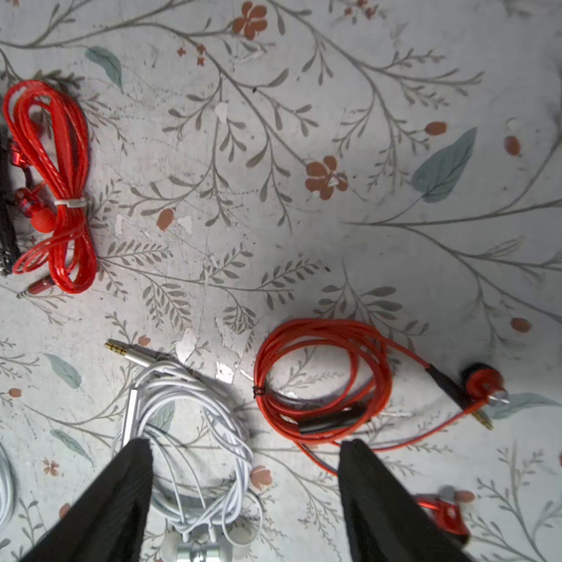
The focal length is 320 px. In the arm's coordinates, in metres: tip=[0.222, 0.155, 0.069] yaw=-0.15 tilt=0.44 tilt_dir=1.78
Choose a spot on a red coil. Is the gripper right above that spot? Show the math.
Red coil: at (323, 375)
Where the gripper would land: (270, 382)
Error right in the picture ≈ 0.026 m
Error up in the picture ≈ 0.002 m
Picture right, in the arm's axes = (cos(yaw), sin(yaw)) = (cos(-0.15), sin(-0.15)) = (0.989, -0.149)
Picture up, in the arm's axes = (-sin(yaw), cos(yaw)) = (0.149, 0.989)
Move = error right × picture right + error up × picture up = 0.026 × (0.989, -0.149) + 0.002 × (0.149, 0.989) = (0.026, -0.002) m
Target = tip + move = (0.222, 0.155) + (0.026, -0.002) = (0.248, 0.153) m
Length of the move = √(0.026² + (-0.002)²) = 0.026 m
Lined up (within 0.02 m)? 0.026 ≥ 0.02, so no
